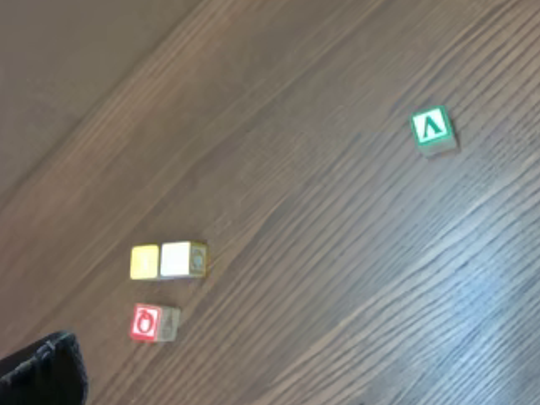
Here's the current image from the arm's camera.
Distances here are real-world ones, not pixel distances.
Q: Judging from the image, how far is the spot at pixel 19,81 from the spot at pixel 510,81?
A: 48.4 cm.
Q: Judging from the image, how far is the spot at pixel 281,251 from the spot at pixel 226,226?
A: 6.6 cm.
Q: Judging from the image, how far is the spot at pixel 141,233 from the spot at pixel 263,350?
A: 18.5 cm.
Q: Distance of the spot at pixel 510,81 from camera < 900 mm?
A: Yes.
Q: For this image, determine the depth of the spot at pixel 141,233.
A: 58.8 cm.
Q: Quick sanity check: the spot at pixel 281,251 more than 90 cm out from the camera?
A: No.
